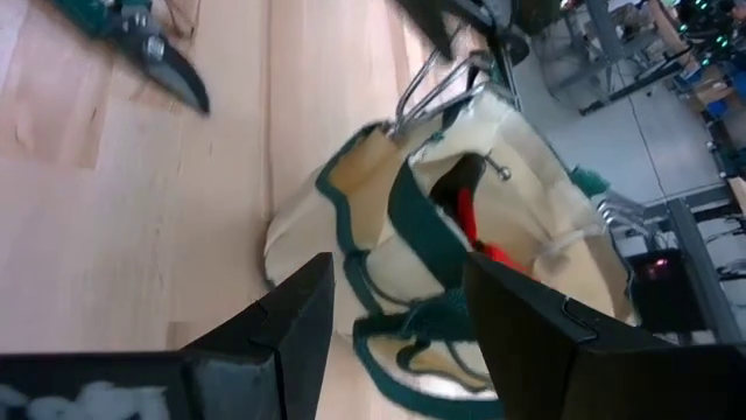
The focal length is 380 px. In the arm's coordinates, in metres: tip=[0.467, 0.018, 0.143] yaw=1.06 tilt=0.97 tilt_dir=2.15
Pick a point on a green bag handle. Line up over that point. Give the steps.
Green bag handle: at (436, 321)
Where the gripper would land: (242, 334)
Offset right in the image ≈ 0.035 m
Offset up in the image ≈ -0.007 m, after correcting for the viewing angle (in raw pixels, the point is above the landing spot)
Image right, in the arm's axes = (cos(yaw), sin(yaw)) = (cos(1.06), sin(1.06)) = (0.489, 0.872)
Image up, in the arm's axes = (-sin(yaw), cos(yaw)) = (-0.872, 0.489)
Move = offset right × image right + offset up × image up = 0.035 × (0.489, 0.872) + (-0.007) × (-0.872, 0.489) = (0.023, 0.027) m
Goal = tip + move = (0.467, 0.018) + (0.023, 0.027) = (0.490, 0.045) m
Length of the move = √(0.023² + 0.027²) = 0.035 m
Lined up before the move (within 0.02 m)? 0.035 ≥ 0.02, so no
